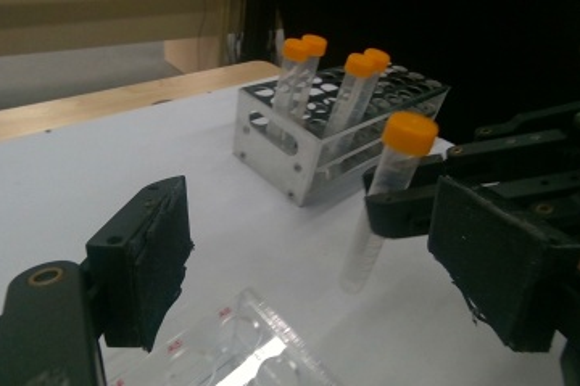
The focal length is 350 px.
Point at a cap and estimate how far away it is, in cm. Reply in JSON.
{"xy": [410, 132], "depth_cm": 14.1}
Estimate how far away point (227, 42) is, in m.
1.77
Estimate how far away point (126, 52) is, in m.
2.28
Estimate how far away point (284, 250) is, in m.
0.28
